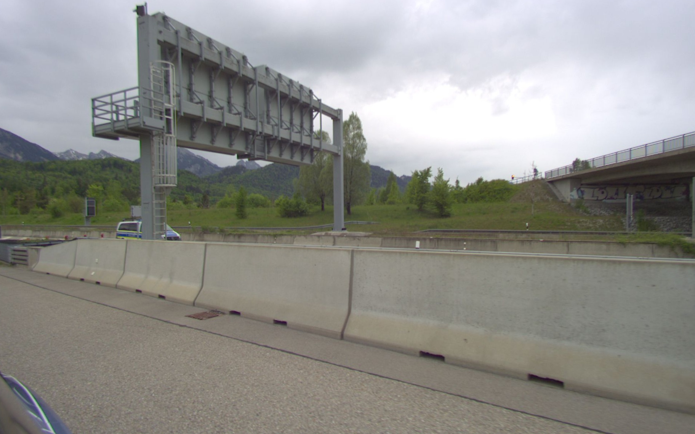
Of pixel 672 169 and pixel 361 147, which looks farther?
pixel 361 147

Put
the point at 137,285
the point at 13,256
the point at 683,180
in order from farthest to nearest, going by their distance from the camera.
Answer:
the point at 683,180
the point at 13,256
the point at 137,285

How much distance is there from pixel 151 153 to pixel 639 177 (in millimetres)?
58828

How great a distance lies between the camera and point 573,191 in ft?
184

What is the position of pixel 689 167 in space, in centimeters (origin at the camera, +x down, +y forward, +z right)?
(-443, 3598, 3161)

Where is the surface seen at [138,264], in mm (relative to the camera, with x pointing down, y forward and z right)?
(1077, 8693, -4851)

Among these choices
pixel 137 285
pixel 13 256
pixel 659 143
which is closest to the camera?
pixel 137 285

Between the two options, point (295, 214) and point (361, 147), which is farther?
point (295, 214)

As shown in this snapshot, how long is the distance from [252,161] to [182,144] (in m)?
4.84

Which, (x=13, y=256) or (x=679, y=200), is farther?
(x=679, y=200)

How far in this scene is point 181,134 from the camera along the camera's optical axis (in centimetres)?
1591

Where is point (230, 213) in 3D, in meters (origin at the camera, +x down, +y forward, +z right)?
(-0.59, 70.25, -21.77)

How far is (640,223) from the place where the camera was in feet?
134

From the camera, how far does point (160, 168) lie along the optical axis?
43.8 ft

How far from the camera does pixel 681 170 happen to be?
3698 cm

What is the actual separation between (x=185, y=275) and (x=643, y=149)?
4653cm

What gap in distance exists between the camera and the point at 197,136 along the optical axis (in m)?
16.7

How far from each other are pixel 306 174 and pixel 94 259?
170 feet

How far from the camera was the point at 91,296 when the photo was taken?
8.20 m

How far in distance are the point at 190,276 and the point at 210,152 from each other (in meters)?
12.7

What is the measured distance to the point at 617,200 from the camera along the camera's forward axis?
2120 inches

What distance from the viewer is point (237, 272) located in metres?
6.53

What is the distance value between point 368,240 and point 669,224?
3542cm
